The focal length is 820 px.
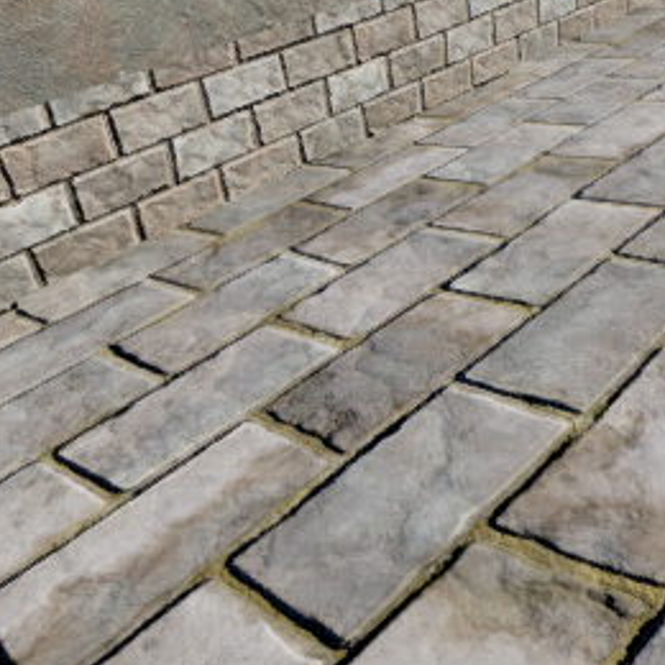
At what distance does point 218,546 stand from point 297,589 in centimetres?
20

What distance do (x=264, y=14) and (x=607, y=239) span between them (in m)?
1.45

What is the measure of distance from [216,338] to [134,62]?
103 cm

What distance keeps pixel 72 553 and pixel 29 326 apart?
106cm

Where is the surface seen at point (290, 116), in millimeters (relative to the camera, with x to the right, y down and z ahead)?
(-161, -801, 3025)

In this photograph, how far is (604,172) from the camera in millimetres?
2550

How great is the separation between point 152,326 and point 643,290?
1.20 m

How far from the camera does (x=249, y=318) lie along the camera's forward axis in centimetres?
208

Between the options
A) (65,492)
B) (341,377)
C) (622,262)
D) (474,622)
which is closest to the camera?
(474,622)

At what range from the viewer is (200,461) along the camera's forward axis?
1.56m

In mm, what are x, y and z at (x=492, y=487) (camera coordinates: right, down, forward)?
(261, 255, 1361)

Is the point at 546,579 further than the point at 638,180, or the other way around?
the point at 638,180

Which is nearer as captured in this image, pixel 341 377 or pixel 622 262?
pixel 341 377

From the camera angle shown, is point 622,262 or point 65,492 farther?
point 622,262

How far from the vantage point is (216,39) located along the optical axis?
2.71m

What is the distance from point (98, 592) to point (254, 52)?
2.07 metres

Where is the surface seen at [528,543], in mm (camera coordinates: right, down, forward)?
(299, 324, 1271)

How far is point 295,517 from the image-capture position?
1.36m

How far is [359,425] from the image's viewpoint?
1607mm

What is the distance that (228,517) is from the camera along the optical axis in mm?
1427

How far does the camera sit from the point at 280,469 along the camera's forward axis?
1515mm

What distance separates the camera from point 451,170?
2805mm

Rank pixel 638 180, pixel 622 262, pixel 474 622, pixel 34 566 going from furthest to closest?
pixel 638 180 > pixel 622 262 > pixel 34 566 > pixel 474 622
